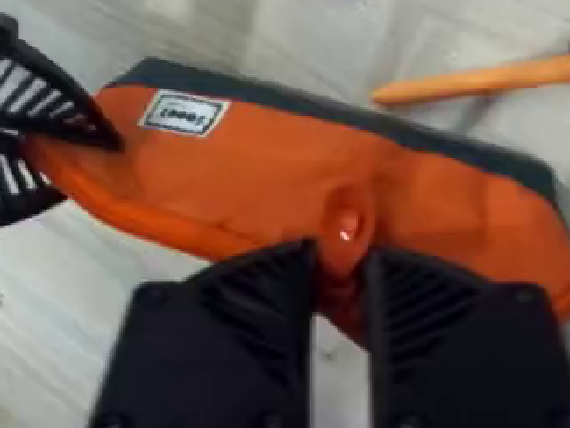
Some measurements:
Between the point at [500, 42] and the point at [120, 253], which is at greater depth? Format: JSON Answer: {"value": "point at [120, 253]"}
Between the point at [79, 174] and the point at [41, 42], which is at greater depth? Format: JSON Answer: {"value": "point at [41, 42]"}
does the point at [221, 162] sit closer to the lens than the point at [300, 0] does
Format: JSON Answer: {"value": true}
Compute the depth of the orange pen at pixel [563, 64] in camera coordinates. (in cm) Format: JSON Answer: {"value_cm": 23.9}
